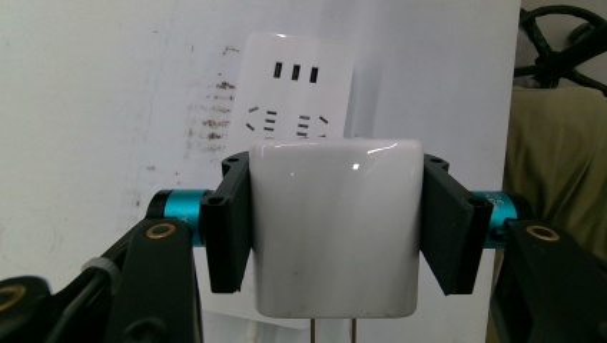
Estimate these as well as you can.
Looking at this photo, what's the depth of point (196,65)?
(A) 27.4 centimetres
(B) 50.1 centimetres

A

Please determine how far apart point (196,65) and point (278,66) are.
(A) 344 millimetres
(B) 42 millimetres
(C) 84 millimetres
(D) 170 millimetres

C

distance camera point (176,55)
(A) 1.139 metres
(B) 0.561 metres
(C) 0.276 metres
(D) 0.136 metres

C

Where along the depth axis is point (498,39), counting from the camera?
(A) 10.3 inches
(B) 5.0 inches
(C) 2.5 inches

A

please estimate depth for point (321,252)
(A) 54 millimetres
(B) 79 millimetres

B

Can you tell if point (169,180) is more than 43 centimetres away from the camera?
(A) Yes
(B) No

B

